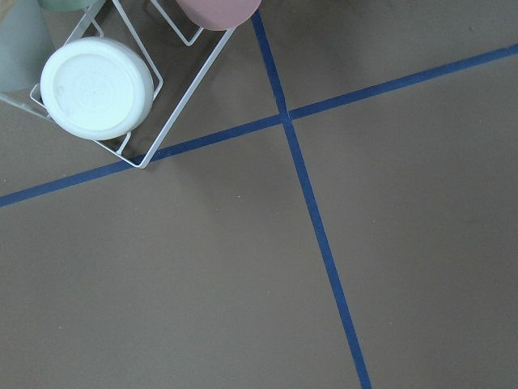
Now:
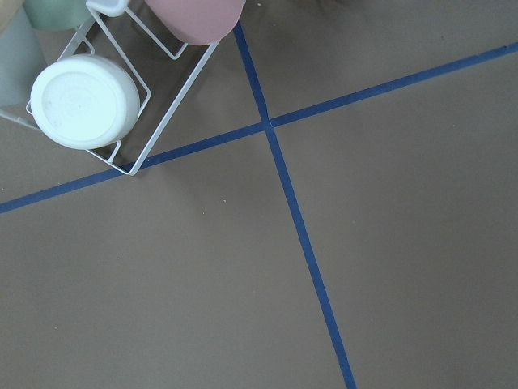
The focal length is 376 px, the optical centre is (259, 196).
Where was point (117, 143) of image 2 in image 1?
[127, 134]
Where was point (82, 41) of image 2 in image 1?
[91, 24]
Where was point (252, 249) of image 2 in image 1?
[267, 247]
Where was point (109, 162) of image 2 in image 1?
[118, 154]
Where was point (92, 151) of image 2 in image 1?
[101, 142]
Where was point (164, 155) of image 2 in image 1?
[175, 147]
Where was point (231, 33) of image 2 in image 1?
[250, 19]
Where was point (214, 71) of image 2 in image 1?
[230, 59]
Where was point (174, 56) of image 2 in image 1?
[188, 42]
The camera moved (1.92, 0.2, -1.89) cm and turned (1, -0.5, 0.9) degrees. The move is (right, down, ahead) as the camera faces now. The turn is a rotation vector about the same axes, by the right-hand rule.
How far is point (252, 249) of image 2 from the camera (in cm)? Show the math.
In image 1: (267, 247)
Lens distortion: small
Without the rotation = (267, 247) rotated by (-1, 0.5, -0.9) degrees = (271, 254)
Disparity in x = 271 - 252 = 19 px
Pixels from centre = 271 - 259 = 12 px
Depth = (focal length * move right - pixels from centre * move ahead) / disparity = (376 * 1.92 - 12 * (-1.89)) / 19 = (721.92 - (-22.68)) / 19 = 744.6 / 19 = 39.2 cm
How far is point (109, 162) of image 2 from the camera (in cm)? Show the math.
In image 1: (118, 154)
Lens distortion: small
Without the rotation = (118, 154) rotated by (-1, 0.5, -0.9) degrees = (121, 163)
Disparity in x = 121 - 109 = 12 px
Pixels from centre = 121 - 259 = -138 px
Depth = (focal length * move right - pixels from centre * move ahead) / disparity = (376 * 1.92 - (-138) * (-1.89)) / 12 = (721.92 - 260.82) / 12 = 461.1 / 12 = 38.4 cm
